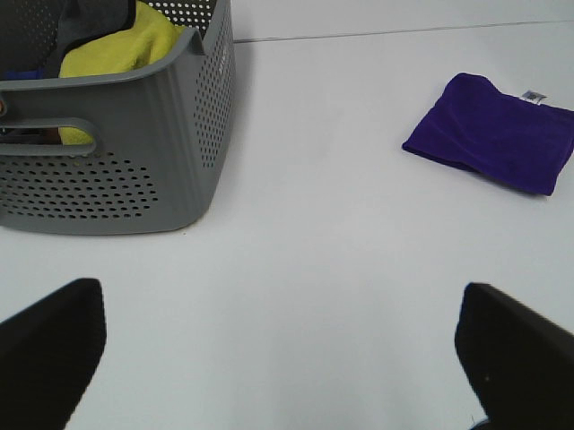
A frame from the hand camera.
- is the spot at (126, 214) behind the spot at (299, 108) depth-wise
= no
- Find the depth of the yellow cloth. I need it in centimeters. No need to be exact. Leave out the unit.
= 43
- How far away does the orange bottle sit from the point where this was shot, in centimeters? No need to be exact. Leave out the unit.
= no orange bottle in this image
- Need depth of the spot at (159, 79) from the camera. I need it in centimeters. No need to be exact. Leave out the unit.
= 30
